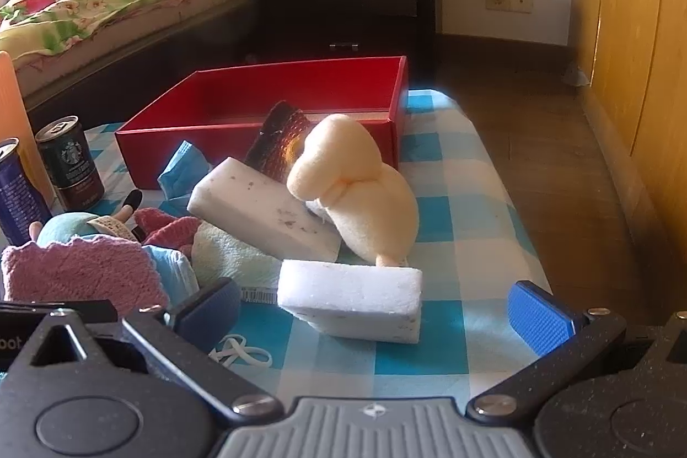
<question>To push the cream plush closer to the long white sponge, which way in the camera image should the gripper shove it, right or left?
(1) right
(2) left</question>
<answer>(2)</answer>
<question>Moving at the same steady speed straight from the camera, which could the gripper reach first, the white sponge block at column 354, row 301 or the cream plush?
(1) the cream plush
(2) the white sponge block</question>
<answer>(2)</answer>
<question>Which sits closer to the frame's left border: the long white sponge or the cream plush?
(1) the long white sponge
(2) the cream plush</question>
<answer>(1)</answer>
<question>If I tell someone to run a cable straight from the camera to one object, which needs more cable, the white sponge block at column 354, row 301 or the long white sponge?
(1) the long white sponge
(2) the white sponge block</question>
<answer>(1)</answer>
